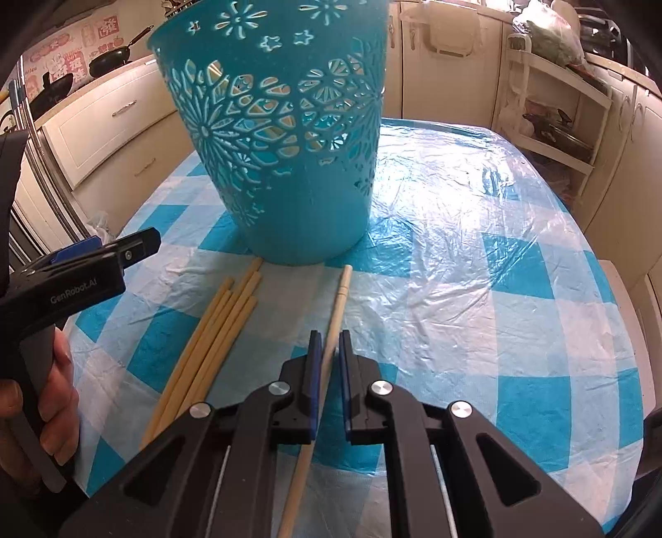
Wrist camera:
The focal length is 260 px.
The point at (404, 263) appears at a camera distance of 15.9 centimetres.
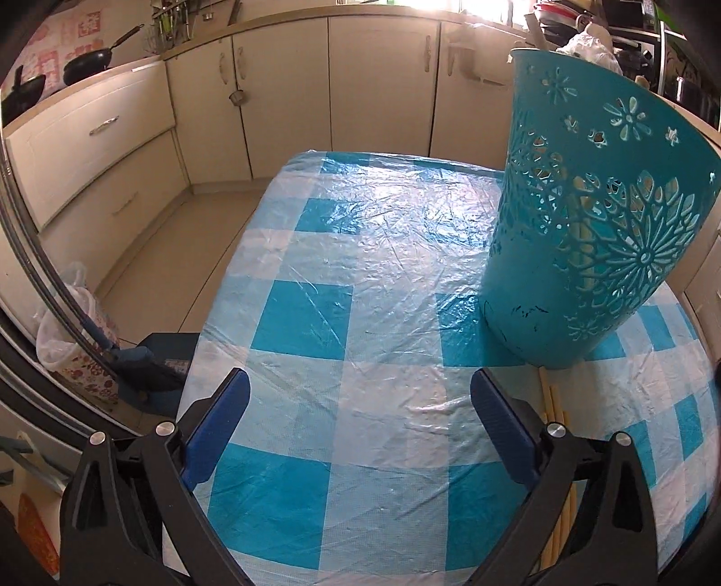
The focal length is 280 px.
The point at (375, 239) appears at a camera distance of 21.8 centimetres.
